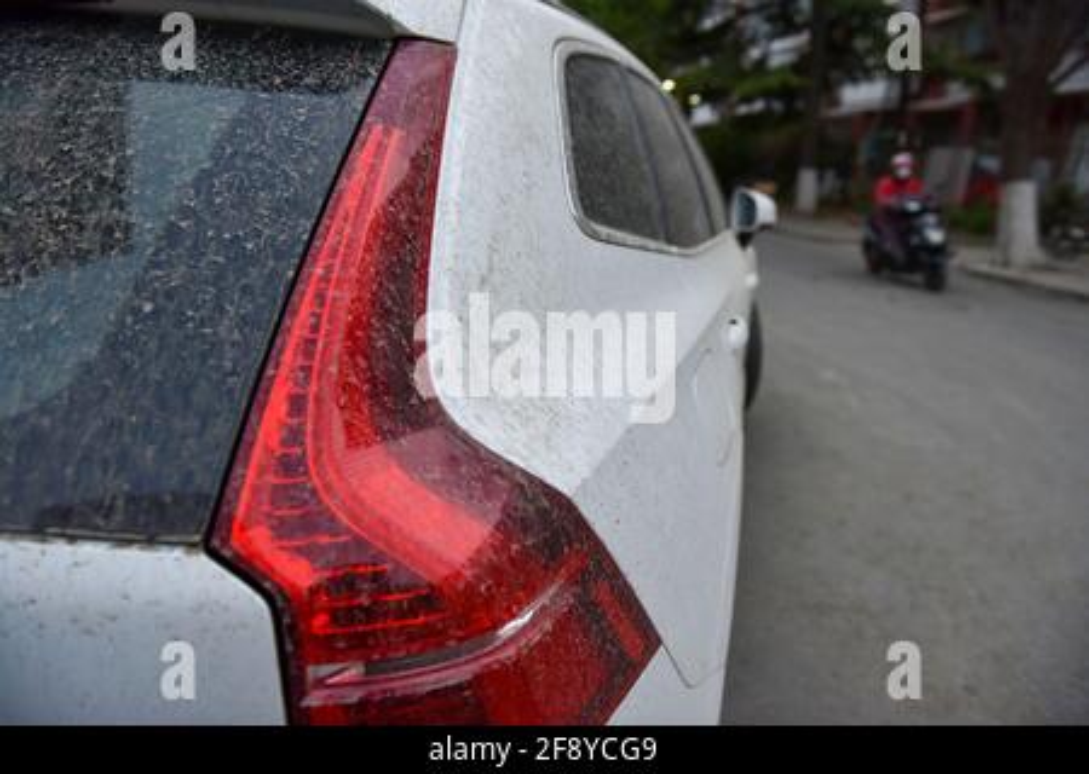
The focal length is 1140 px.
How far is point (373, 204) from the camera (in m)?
1.82
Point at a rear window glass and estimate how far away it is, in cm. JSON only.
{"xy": [608, 151], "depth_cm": 262.6}
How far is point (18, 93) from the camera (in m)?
1.95
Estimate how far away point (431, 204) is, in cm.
187.1
